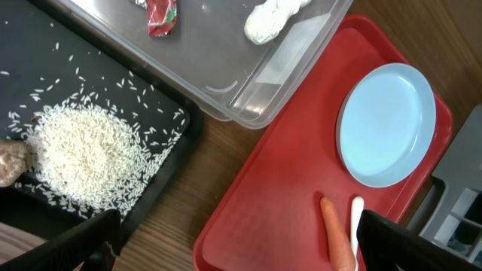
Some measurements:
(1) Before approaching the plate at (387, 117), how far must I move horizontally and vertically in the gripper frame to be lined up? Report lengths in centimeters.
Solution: right 22.7 cm, then down 6.8 cm
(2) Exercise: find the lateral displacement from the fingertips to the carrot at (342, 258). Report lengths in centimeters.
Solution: right 15.1 cm
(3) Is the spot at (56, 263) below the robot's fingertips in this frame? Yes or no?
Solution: yes
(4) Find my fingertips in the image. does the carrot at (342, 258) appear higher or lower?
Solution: lower
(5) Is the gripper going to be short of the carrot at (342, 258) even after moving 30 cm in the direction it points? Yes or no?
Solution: no
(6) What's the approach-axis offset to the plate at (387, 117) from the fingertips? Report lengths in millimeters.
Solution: 282 mm
